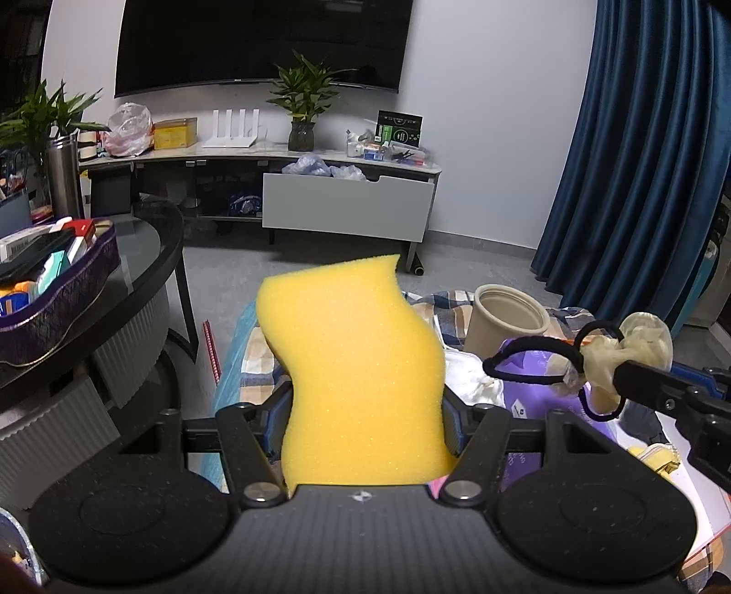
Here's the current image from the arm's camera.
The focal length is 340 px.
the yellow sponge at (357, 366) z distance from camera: 12 centimeters.
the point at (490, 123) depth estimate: 144 centimeters.
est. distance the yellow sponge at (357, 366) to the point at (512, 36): 187 centimeters.
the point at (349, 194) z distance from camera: 117 centimeters.
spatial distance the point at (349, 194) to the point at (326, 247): 45 centimeters.
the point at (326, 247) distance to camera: 158 centimeters.
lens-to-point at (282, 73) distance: 108 centimeters.
